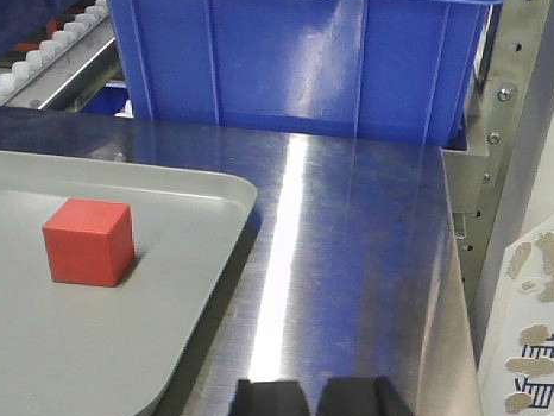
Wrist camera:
How far apart sideways are the gripper tips and the red block, and in what direction?
A. right: 11.7cm B. left: 11.7cm
B
Which side of the fingers is the tray at pixel (46, 365) on, and how far over?
A. left: 12.4cm B. right: 12.4cm
A
Robot self-check: advance 10cm in gripper direction; still short of the red block?
A. No B. Yes
B
